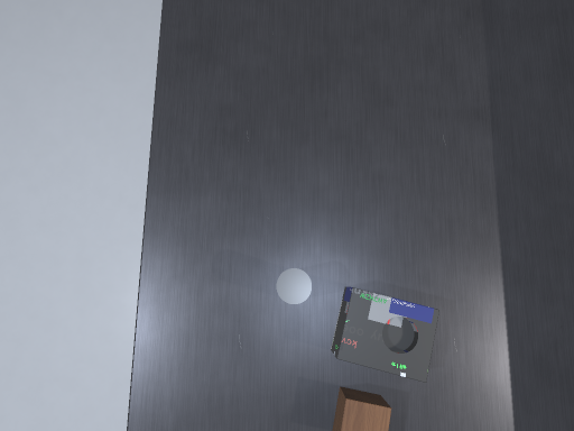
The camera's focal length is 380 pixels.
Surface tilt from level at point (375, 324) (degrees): 0
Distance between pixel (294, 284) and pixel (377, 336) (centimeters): 8.6
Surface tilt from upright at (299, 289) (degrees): 90
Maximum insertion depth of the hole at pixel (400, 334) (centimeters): 1.1
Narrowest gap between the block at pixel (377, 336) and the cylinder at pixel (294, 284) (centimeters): 3.6
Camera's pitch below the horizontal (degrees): 80
